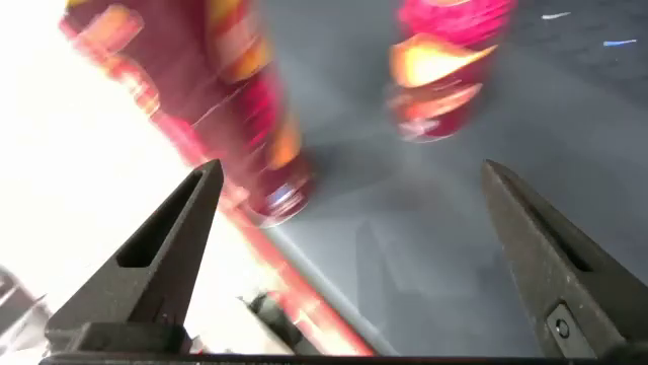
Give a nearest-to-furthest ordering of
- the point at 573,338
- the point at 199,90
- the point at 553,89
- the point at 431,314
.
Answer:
the point at 573,338, the point at 199,90, the point at 431,314, the point at 553,89

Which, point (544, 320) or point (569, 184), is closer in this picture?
point (544, 320)

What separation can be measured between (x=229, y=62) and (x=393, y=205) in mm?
168

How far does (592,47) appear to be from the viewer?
264 mm

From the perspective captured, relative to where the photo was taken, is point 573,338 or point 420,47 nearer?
point 573,338

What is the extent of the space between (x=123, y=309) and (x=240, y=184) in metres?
0.13

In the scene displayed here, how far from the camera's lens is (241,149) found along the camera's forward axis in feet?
0.54

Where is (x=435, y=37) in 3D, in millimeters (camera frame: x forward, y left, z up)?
(181, -64, 82)

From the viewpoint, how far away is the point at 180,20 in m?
0.10

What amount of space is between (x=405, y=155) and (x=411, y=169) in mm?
14

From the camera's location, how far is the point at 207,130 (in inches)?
5.75

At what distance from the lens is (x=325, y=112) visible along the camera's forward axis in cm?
30.4

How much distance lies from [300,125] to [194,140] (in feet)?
0.53

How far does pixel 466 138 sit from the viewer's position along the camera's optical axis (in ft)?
0.88

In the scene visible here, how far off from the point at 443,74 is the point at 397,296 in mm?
146

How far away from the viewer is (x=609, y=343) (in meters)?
0.06

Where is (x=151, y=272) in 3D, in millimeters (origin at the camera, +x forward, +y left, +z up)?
(75, 38, -19)

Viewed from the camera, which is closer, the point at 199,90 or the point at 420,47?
the point at 199,90

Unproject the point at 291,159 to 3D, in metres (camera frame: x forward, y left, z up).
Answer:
(0.207, 0.018, 0.017)

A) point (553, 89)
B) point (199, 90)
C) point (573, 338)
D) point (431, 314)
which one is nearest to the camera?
point (573, 338)

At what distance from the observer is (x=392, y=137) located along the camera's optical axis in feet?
0.92

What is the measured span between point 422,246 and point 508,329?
7.1 centimetres

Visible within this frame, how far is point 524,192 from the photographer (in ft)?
0.33
